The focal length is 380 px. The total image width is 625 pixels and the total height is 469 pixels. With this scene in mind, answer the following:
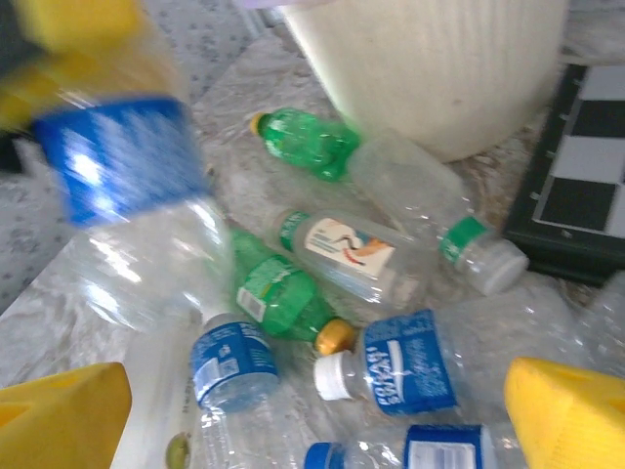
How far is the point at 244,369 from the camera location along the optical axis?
27.7 centimetres

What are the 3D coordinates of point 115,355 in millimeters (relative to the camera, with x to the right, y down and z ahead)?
(-220, 133, 420)

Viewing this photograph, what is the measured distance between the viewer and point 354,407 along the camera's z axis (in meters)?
0.285

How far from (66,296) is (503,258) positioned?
1.787 feet

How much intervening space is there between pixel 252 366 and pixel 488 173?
0.866 feet

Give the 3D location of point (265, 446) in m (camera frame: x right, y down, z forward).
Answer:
(-0.038, 0.165, 0.296)

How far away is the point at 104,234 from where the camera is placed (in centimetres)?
14.5

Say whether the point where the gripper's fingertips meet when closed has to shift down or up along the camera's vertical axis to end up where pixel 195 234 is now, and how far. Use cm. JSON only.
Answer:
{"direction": "up", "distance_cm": 3.5}

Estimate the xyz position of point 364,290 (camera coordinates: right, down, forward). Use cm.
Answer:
(3.6, 4.0, 27.3)

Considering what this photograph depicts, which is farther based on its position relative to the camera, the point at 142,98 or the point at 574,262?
the point at 574,262

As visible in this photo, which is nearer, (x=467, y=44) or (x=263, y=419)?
(x=467, y=44)

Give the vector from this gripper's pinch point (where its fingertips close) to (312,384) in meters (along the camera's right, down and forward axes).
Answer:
(-0.003, 0.085, 0.214)

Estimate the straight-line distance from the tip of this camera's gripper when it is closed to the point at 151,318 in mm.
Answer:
95

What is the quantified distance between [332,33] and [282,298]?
0.204 meters

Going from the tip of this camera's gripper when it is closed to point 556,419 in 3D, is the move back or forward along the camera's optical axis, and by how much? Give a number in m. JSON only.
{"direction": "back", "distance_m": 0.018}

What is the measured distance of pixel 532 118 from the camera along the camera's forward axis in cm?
35.8

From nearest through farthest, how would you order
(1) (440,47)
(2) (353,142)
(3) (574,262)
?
(3) (574,262) < (1) (440,47) < (2) (353,142)

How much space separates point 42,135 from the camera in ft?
0.454

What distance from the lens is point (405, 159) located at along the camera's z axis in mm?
319

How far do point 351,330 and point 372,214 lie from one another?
0.128 m

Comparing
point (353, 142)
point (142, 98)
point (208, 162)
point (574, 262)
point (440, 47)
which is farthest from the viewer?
point (208, 162)

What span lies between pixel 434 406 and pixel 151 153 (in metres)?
0.207

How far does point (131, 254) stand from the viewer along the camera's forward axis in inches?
5.91

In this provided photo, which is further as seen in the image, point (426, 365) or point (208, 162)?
point (208, 162)

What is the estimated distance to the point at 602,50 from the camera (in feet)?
1.203

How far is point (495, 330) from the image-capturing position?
0.217 metres

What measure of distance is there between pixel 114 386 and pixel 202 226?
80 mm
